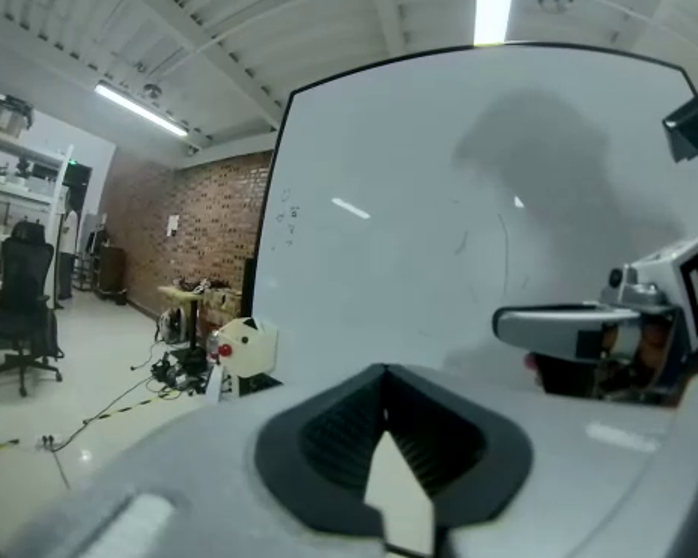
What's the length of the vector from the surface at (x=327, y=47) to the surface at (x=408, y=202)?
The distance is about 63.2in.
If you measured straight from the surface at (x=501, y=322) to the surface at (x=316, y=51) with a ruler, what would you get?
Estimated: 76.3in.
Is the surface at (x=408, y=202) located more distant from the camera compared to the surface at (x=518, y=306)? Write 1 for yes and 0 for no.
1
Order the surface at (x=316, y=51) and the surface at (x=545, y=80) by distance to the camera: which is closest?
That's the surface at (x=545, y=80).
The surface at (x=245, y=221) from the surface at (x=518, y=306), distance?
89.3in or so.
